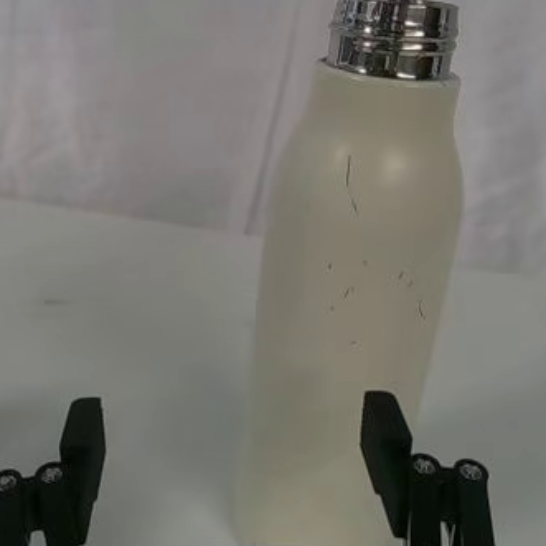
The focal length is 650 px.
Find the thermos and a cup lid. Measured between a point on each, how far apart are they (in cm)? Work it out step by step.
Thermos: at (352, 312), depth ≈ 20.8 cm
Cup lid: at (395, 38), depth ≈ 19.5 cm
Difference in the image plane ≈ 8.5 cm
Depth difference = 20.8 - 19.5 = 1.3 cm
Total distance = √(difference in the image plane² + depth difference²) = √(8.5² + 1.3²) = 8.6 cm
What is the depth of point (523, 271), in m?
0.602
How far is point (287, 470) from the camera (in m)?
0.241
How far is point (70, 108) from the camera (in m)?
0.646
